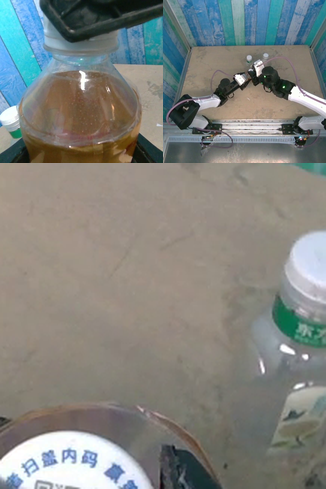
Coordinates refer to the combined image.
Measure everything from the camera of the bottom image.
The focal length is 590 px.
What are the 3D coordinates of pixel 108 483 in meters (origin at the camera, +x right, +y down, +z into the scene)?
(-0.008, 0.022, 0.085)

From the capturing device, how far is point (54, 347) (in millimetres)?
451

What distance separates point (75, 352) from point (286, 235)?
225 mm

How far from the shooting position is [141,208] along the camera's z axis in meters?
0.56

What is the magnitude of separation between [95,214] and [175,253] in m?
0.09

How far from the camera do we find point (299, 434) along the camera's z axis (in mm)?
380

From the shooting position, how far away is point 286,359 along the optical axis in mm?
334

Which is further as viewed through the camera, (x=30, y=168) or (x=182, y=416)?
(x=30, y=168)

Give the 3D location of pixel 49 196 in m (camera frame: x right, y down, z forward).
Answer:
(-0.110, -0.127, 0.561)

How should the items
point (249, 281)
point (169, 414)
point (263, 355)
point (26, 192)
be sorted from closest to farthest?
point (263, 355) → point (169, 414) → point (249, 281) → point (26, 192)

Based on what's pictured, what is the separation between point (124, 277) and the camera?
19.73 inches

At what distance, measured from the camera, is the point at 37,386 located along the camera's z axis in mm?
428

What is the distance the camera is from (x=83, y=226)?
0.54 metres

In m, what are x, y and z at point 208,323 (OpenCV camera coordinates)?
(0.034, -0.002, 0.476)

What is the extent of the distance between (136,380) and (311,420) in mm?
128

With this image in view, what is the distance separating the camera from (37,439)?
8.7 centimetres

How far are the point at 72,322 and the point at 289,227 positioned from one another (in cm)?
22.2

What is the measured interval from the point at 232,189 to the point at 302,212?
69 mm

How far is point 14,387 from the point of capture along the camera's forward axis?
425mm

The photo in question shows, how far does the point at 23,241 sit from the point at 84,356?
14.1 centimetres

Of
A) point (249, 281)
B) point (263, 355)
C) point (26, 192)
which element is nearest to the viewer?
point (263, 355)

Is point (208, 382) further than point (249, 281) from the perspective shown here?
No
